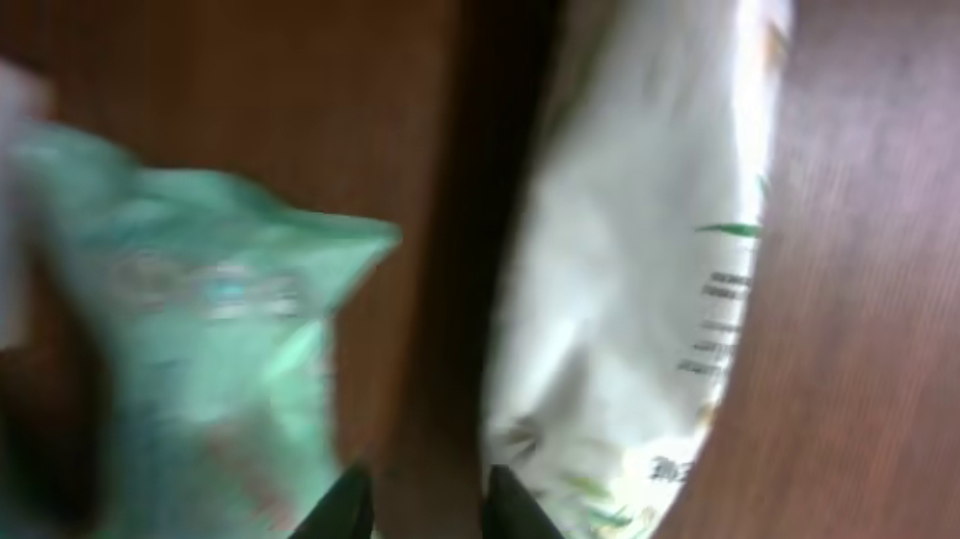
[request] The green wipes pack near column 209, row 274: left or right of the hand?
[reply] Left.
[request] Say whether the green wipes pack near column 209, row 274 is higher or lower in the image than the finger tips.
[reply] Higher.
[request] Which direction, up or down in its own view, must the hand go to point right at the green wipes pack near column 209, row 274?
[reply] Up.
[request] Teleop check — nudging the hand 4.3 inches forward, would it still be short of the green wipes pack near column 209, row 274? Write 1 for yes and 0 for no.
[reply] 0
